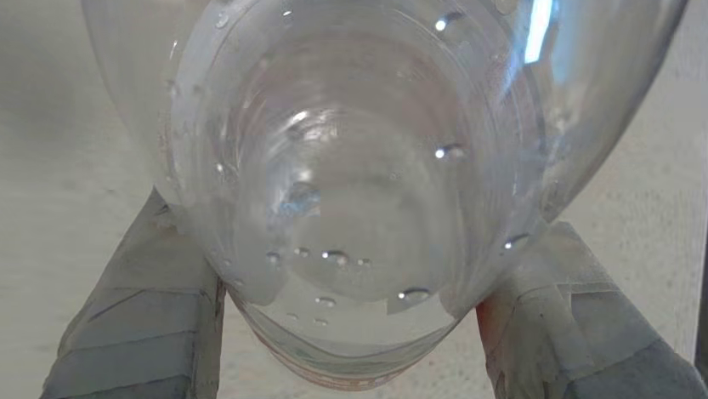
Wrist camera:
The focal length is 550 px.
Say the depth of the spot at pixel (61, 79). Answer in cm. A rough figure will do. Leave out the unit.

23

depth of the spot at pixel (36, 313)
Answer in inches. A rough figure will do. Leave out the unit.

8

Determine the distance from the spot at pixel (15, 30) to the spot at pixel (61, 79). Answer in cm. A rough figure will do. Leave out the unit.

3

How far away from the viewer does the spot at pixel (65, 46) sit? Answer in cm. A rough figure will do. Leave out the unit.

23

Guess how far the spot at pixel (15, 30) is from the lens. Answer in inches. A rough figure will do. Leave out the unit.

9

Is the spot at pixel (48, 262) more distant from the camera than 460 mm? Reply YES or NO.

NO.

